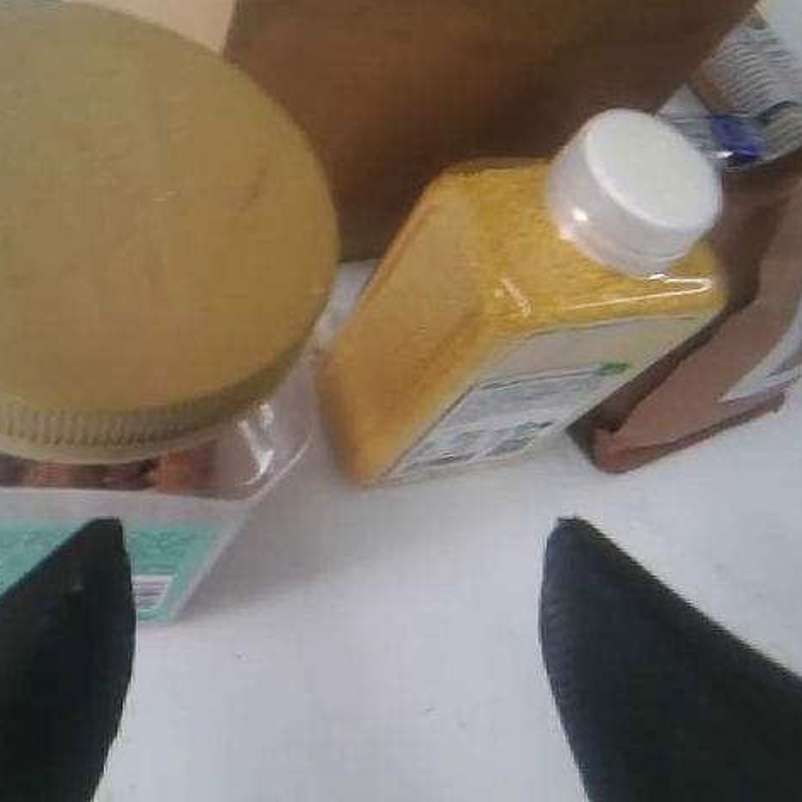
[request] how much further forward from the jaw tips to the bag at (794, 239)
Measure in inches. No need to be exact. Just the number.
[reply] 6
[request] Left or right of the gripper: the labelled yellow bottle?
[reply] right
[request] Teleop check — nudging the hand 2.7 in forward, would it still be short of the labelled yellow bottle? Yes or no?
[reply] Yes.
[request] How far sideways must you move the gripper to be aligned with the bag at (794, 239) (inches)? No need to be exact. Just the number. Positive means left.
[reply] -5
